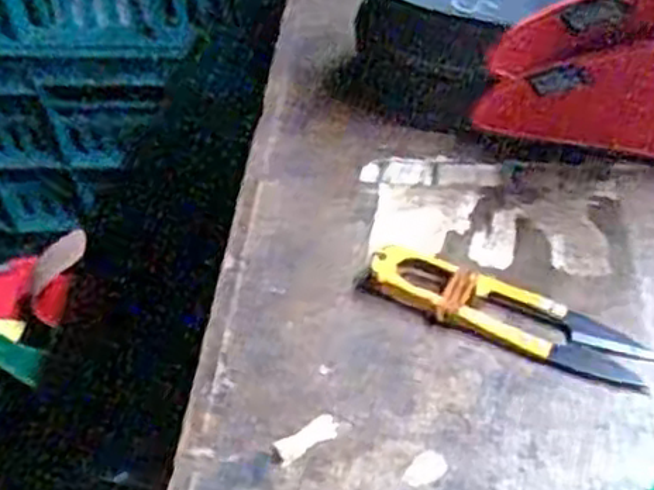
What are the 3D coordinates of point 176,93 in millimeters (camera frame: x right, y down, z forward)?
(-126, -130, 817)

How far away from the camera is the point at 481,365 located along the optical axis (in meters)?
0.291

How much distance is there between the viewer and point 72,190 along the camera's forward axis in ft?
2.911

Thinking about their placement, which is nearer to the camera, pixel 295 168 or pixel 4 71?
pixel 295 168

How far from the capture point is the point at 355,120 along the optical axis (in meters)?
0.381

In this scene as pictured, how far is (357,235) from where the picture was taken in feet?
1.110

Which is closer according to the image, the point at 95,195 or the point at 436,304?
the point at 436,304

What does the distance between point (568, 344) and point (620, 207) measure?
7.2 centimetres

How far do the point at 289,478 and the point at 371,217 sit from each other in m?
0.111

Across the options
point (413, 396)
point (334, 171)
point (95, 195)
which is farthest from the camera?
point (95, 195)

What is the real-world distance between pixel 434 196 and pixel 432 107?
0.135 ft

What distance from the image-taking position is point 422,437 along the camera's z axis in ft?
0.912

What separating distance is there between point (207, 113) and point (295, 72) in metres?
0.440

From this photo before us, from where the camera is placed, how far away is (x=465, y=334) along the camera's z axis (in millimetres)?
301

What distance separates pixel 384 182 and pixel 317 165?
29 mm

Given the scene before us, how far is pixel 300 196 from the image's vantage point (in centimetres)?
35.5

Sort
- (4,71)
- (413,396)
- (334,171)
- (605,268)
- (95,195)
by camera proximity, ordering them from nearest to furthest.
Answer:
(413,396) → (605,268) → (334,171) → (4,71) → (95,195)

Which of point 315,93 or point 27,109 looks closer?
point 315,93

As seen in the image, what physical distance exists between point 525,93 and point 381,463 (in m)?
0.153

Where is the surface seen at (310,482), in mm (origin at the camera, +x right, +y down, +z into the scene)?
(-5, 71, 270)

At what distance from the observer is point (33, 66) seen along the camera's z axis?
31.48 inches

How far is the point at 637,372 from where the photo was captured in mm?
286

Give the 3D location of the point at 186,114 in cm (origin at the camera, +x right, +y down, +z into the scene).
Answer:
(-12.0, -11.4, 83.1)
